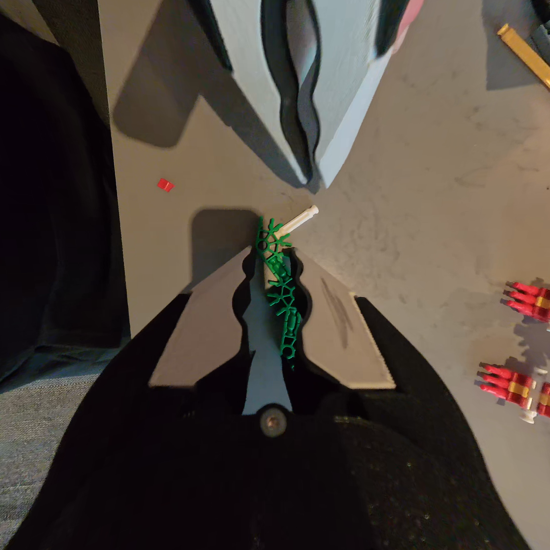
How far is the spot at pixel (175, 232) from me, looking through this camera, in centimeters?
15.4
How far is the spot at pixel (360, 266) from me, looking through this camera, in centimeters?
15.7
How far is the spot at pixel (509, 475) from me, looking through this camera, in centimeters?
15.5
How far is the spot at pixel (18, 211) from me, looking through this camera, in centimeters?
15.9
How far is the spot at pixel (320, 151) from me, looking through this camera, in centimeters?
11.0
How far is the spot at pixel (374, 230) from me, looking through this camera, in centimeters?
15.8
